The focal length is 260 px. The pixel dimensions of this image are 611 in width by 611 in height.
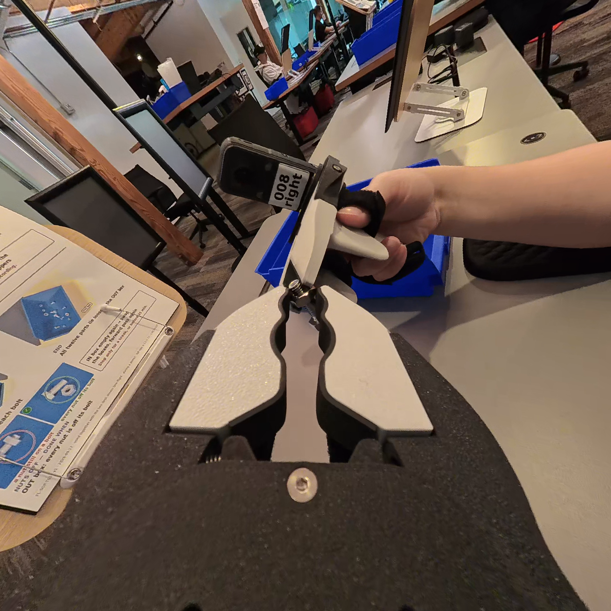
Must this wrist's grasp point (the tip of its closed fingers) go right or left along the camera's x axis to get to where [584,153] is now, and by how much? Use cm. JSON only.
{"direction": "right", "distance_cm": 25.6}

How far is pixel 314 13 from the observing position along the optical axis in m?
4.404

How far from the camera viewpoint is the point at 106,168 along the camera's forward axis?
237.3cm

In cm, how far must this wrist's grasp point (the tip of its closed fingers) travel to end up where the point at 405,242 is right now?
13.2

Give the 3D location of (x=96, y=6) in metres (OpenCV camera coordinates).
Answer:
(-3.130, -4.475, 3.841)

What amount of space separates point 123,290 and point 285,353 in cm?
27.0

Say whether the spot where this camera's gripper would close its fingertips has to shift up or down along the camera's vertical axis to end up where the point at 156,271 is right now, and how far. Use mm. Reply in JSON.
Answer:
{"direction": "up", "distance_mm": 117}

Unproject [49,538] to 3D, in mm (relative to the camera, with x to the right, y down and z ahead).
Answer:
(-1479, 1348, 1481)

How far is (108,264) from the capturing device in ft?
1.276

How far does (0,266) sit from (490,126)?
96.6 cm

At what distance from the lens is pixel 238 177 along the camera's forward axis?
0.225 m

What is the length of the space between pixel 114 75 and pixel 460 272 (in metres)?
6.423

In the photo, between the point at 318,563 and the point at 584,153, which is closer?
the point at 318,563

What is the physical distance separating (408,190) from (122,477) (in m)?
0.228

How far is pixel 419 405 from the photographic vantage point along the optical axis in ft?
0.227

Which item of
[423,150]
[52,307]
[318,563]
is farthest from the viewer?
[423,150]

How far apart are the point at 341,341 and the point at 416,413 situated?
0.109 feet

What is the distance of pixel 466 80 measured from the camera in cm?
87.0

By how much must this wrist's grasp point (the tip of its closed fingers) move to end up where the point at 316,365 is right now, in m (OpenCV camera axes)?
(0.017, 0.101, 0.250)

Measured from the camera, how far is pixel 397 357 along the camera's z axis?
8.5cm

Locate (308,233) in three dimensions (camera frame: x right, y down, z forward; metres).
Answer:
(0.002, -0.039, 0.141)

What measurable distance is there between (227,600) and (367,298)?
0.412m

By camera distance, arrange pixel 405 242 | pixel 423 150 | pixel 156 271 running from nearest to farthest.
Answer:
pixel 405 242, pixel 423 150, pixel 156 271

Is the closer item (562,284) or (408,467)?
(408,467)

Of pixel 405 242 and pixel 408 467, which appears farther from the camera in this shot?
pixel 405 242

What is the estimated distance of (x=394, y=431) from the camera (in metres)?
0.063

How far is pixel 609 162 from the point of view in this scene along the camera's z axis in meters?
0.227
